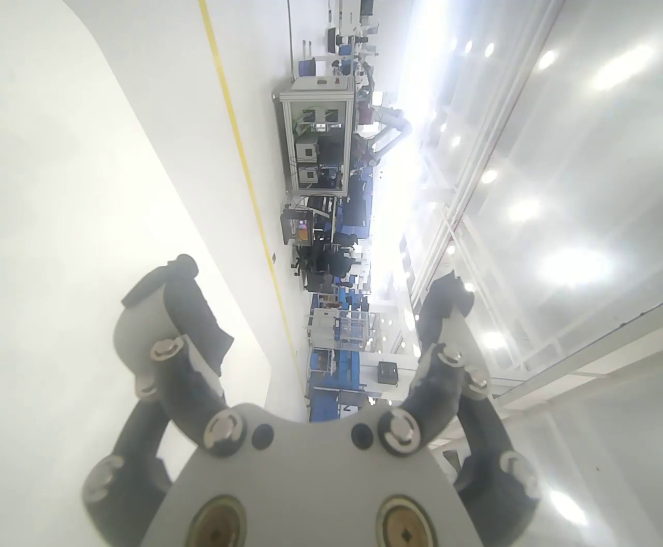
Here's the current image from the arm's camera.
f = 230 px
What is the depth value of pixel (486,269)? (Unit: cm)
528.9 centimetres.
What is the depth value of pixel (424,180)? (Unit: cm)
612.4 centimetres.
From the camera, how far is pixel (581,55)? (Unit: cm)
340.5 centimetres.
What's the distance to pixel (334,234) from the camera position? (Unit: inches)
160.9 inches.
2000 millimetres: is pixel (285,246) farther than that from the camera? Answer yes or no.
Yes.
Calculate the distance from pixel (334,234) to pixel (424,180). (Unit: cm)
369.9 centimetres.
